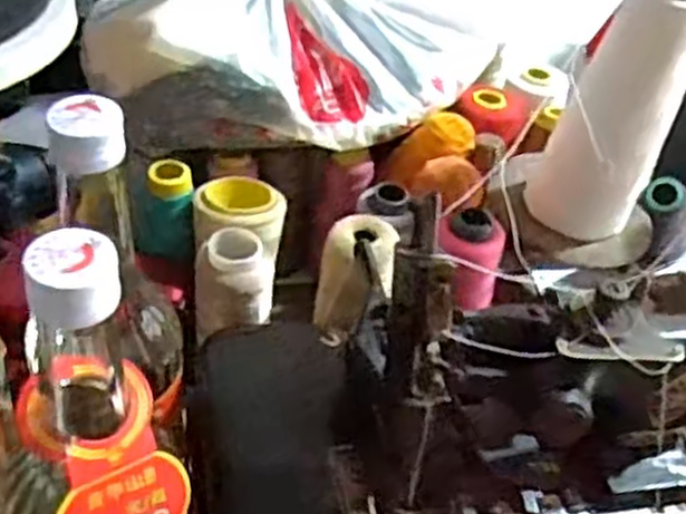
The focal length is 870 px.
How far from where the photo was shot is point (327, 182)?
579 millimetres

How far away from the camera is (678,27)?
0.47m

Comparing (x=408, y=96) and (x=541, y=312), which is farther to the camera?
(x=408, y=96)

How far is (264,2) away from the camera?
552 millimetres

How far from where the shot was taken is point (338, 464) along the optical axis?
392 mm

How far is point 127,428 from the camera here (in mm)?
321

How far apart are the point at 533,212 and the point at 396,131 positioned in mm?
105

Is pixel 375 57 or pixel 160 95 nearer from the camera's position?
pixel 160 95

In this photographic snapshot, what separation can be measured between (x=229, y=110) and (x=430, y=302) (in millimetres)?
248

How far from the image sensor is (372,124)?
55.2cm

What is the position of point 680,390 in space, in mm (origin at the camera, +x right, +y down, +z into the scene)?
(142, 56, 376)

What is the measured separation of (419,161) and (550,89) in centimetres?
16.5

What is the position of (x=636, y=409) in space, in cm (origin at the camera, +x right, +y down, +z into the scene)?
(12.5, 6.5, 38.1)

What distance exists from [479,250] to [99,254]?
0.29 m

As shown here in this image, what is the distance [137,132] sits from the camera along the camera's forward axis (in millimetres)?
550

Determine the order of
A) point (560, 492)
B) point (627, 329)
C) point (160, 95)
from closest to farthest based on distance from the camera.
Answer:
1. point (627, 329)
2. point (560, 492)
3. point (160, 95)

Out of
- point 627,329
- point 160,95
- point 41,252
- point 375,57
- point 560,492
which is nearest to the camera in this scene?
point 41,252

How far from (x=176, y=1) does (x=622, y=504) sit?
0.38 m

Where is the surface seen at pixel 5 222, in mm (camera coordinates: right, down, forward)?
(-197, -20, 494)

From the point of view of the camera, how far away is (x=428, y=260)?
12.66 inches

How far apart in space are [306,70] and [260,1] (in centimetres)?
5.4

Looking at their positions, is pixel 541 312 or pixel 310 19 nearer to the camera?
pixel 541 312

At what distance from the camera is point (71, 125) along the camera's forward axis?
32.6cm
